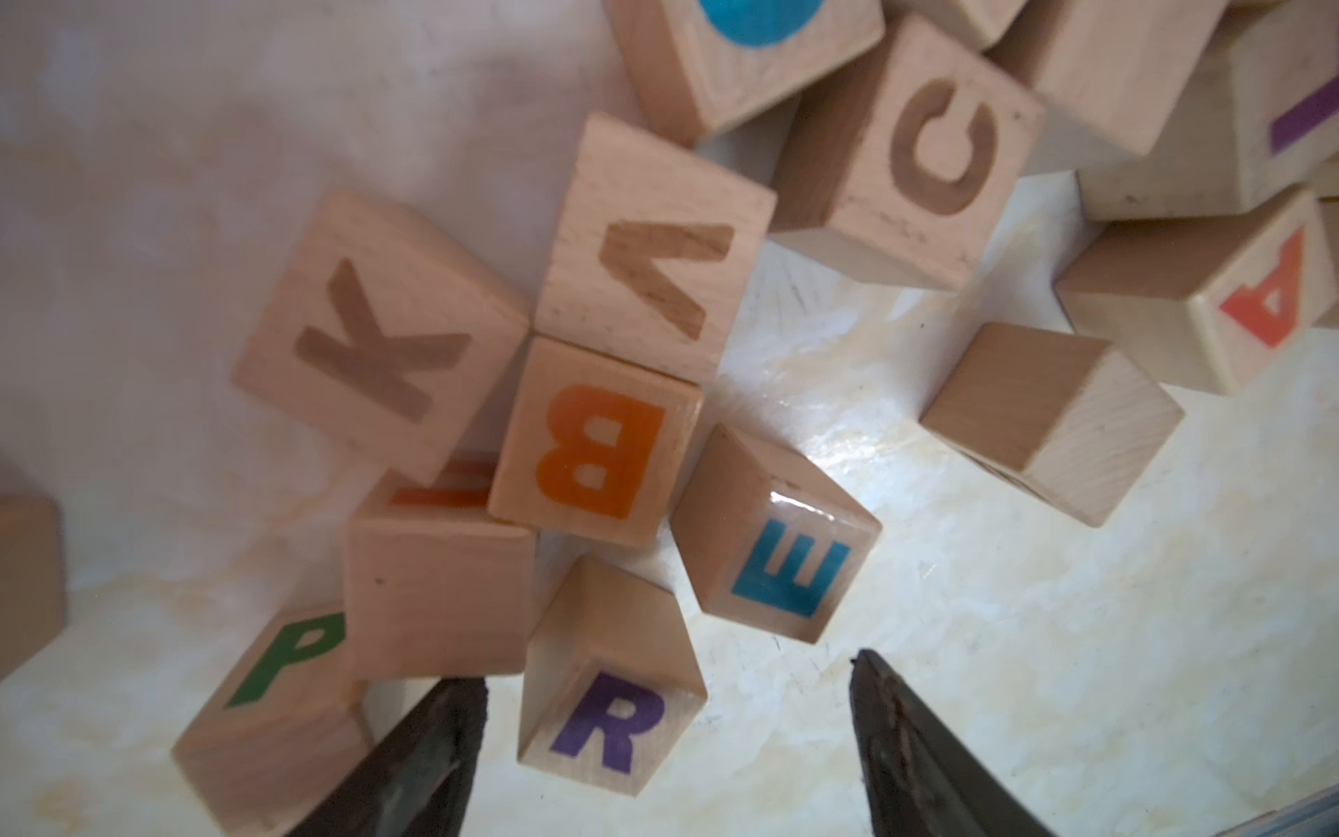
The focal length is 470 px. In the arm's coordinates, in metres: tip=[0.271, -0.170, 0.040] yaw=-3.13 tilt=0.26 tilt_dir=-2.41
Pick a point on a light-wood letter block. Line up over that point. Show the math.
Light-wood letter block: pixel (774, 536)
Going straight down, the gripper lands at: (662, 676)
Offset right in the image ≈ 0.020 m
Offset up in the image ≈ 0.030 m
Image right, in the arm's axes = (cos(yaw), sin(yaw)) = (cos(-3.13), sin(-3.13)) = (-1.000, -0.012)
Image up, in the arm's axes = (-sin(yaw), cos(yaw)) = (0.012, -1.000)
Move = offset right · image right + offset up · image up = 0.020 · (-1.000, -0.012) + 0.030 · (0.012, -1.000) = (-0.020, -0.030) m
Target = tip + move = (0.271, -0.170) + (-0.020, -0.030) = (0.251, -0.200) m
Length of the move = √((-0.020)² + (-0.030)²) = 0.036 m
Lined up before moving (within 0.02 m)? 0.036 ≥ 0.02, so no
